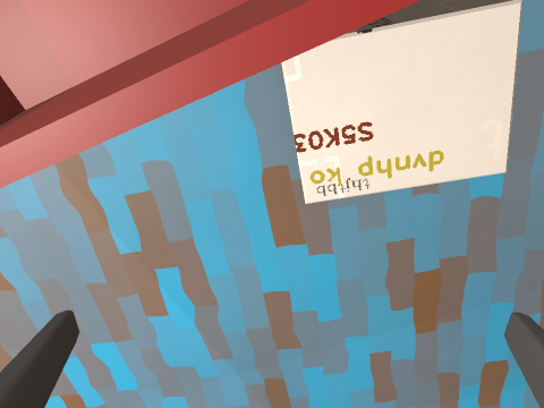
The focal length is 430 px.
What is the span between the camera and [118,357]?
0.244m

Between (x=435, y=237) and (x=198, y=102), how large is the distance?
4.84 inches

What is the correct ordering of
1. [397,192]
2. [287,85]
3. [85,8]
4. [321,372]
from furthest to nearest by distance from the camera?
[321,372] → [397,192] → [85,8] → [287,85]

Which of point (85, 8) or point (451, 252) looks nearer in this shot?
point (85, 8)

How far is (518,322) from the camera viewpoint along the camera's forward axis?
79mm

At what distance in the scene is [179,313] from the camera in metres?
0.226

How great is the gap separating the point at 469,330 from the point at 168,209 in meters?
0.169

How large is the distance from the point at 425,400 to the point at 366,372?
1.78 inches

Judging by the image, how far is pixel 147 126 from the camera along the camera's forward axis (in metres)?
0.175

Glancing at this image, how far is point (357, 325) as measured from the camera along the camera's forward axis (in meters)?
0.230

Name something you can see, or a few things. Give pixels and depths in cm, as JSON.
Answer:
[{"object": "box", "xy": [407, 99], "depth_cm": 12.1}]

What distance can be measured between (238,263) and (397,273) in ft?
0.255

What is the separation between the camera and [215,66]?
81 mm

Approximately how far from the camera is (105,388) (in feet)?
0.844

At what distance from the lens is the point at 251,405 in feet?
0.866

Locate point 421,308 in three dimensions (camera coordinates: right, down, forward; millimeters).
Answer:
(77, 54, 223)

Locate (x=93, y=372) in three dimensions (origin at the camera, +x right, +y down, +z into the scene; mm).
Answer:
(-105, 98, 250)

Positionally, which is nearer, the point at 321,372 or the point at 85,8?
the point at 85,8
